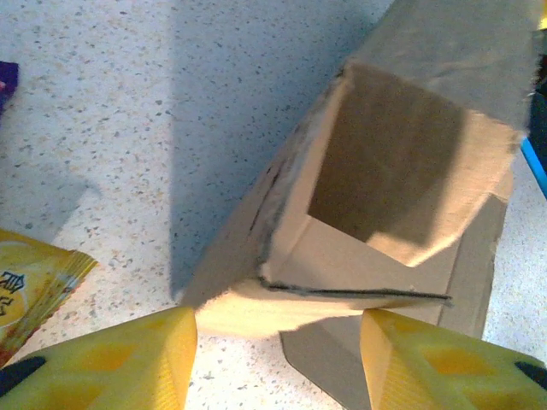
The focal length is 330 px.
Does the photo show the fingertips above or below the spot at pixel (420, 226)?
The fingertips appear below the spot at pixel (420, 226) in the photo.
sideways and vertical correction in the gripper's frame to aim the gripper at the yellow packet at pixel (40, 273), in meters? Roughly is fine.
Move 0.11 meters left and 0.03 meters down.
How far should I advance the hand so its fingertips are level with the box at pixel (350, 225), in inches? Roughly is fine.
About 1 inch.
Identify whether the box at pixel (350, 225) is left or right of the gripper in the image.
Looks like right.
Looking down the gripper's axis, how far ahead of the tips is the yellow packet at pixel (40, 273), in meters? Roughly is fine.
Close to 0.06 meters.
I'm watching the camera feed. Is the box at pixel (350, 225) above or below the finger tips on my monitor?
The box at pixel (350, 225) appears above the finger tips in the photo.
